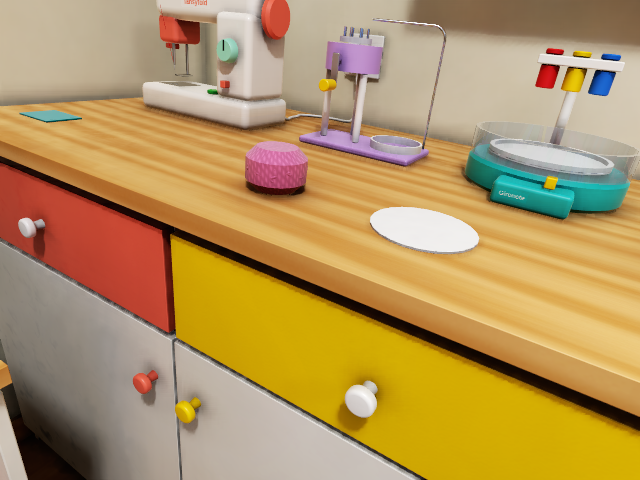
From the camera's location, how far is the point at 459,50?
2.676ft

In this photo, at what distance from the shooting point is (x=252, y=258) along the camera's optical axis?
0.391 meters

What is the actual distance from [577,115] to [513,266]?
0.529m

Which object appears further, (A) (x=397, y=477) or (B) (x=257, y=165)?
(B) (x=257, y=165)

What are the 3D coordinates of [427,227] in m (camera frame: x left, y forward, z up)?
(-0.109, 0.432, 0.013)

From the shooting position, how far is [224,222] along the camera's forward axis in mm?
401

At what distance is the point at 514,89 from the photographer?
31.06 inches

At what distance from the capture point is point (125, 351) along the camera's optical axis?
602mm

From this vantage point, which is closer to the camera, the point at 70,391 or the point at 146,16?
the point at 70,391

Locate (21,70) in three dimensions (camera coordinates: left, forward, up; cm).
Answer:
(55.1, 78.4, 31.3)

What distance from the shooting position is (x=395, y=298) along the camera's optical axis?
1.062ft

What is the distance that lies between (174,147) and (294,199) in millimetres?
253

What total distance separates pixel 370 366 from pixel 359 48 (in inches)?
19.11

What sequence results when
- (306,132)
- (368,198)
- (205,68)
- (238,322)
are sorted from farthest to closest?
(205,68)
(306,132)
(368,198)
(238,322)

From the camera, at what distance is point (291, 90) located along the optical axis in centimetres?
103.5

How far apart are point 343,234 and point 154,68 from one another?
848mm

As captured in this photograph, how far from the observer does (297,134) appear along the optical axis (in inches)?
31.09

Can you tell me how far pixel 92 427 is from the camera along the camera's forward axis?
758 millimetres

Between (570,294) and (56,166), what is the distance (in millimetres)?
566

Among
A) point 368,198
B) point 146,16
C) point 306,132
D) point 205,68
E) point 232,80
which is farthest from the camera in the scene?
point 205,68

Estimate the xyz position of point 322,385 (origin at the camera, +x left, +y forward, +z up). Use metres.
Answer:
(-0.002, 0.414, -0.142)

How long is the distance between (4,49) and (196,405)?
2.337 feet

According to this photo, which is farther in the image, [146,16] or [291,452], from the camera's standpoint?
[146,16]
